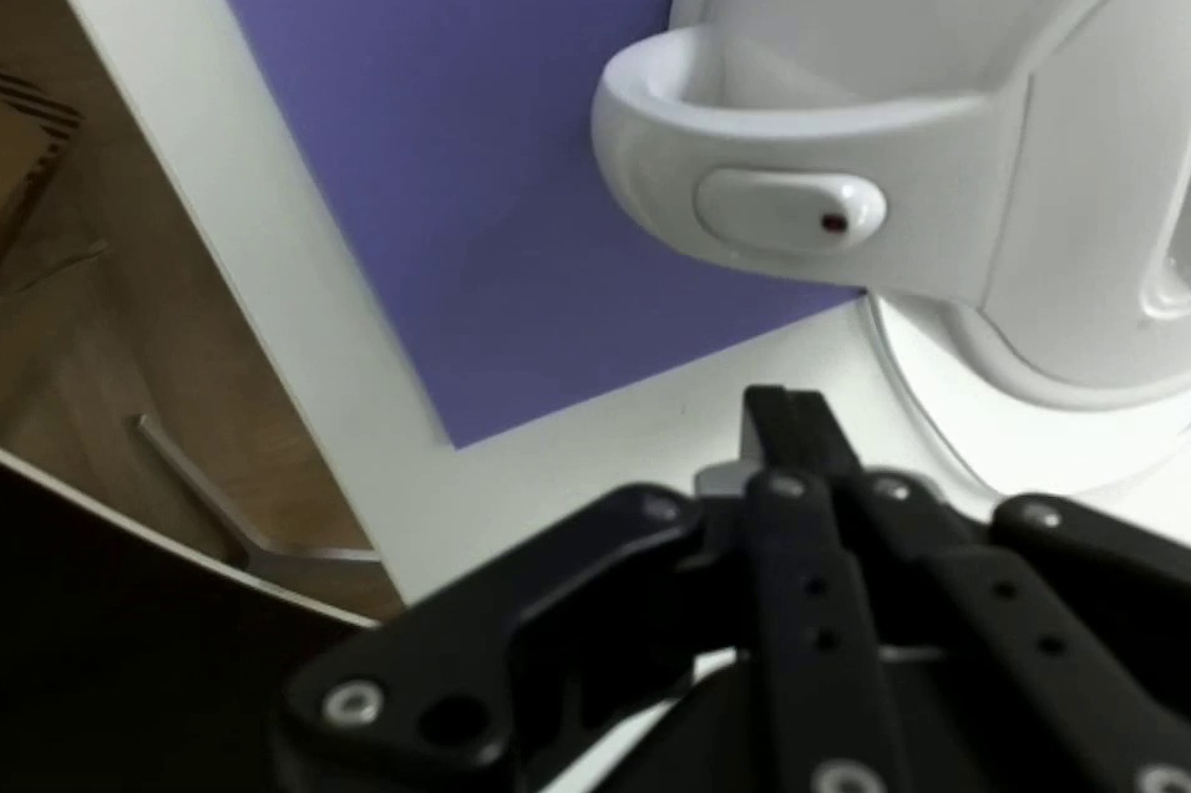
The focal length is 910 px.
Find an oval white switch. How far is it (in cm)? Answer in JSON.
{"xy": [776, 211], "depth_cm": 18.5}
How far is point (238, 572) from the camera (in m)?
1.148
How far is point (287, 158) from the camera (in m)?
0.325
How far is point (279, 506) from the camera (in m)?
1.227
